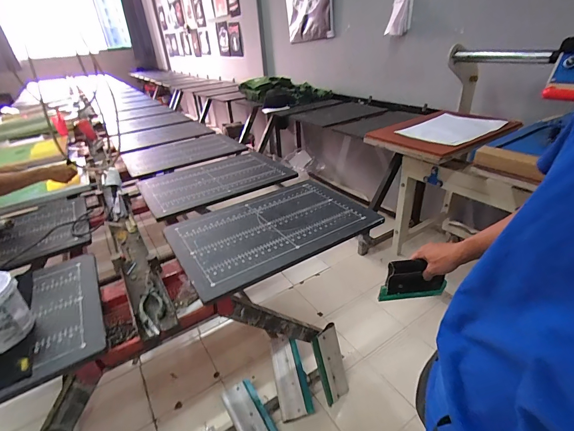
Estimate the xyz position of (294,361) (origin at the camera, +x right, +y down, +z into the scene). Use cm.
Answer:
(3.4, 67.9, 143.6)

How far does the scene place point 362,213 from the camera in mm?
1021

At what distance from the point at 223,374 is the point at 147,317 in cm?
107.2

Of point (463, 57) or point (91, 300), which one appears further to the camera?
point (463, 57)

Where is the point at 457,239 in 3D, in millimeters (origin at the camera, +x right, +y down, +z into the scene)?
(1283, 182, 2319)

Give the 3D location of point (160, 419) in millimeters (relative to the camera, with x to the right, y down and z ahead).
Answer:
(-561, 905, 1371)

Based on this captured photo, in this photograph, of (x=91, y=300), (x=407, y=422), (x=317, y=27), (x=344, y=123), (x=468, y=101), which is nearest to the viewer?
(x=91, y=300)

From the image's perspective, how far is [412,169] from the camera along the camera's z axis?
65.09 inches

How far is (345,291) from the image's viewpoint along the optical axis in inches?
83.82

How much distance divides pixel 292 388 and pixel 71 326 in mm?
947

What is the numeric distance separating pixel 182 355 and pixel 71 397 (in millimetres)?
983

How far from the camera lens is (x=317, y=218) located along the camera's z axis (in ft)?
3.31

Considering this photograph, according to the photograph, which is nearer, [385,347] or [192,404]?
[192,404]

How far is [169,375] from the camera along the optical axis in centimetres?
157.0

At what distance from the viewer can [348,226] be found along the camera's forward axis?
0.96m

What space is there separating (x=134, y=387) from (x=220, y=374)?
1.380 ft

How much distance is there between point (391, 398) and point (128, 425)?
3.936 ft

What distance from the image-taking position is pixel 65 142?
7.436ft

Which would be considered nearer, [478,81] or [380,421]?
[380,421]

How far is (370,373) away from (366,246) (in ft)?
3.01

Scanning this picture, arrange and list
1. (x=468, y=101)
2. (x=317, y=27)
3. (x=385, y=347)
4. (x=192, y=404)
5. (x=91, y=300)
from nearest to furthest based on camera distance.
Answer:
(x=91, y=300), (x=192, y=404), (x=385, y=347), (x=468, y=101), (x=317, y=27)

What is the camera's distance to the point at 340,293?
2.12 meters

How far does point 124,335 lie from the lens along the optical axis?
0.77 metres
